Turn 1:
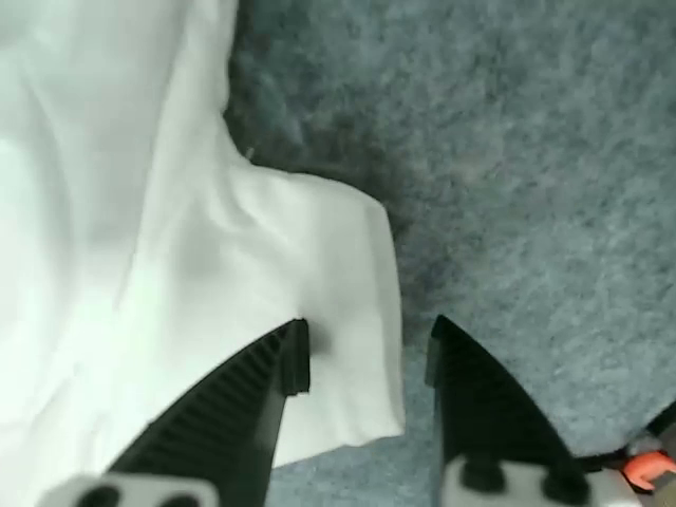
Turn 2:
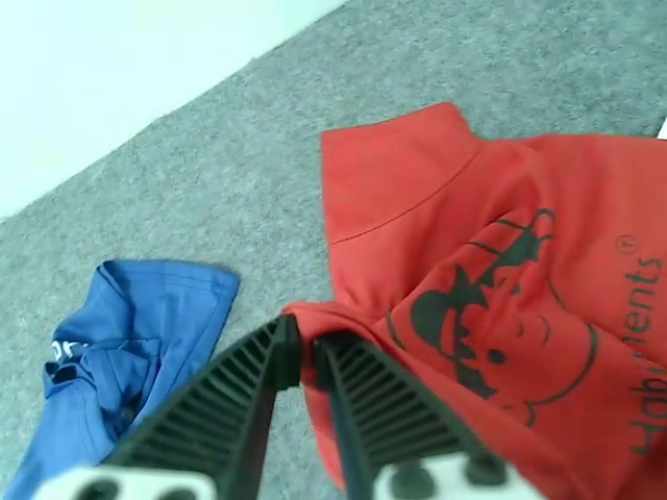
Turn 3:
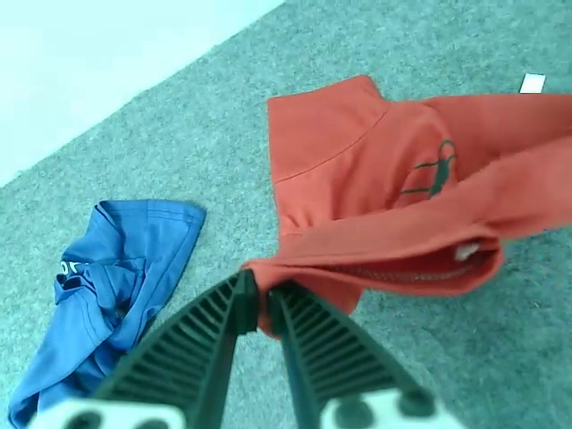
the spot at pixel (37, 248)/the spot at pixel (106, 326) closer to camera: the spot at pixel (106, 326)
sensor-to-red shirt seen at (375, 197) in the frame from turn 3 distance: 34 centimetres
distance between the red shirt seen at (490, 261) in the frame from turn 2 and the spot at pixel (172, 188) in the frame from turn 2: 27 centimetres
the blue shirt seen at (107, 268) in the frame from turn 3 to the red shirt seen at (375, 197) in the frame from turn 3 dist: 25 centimetres
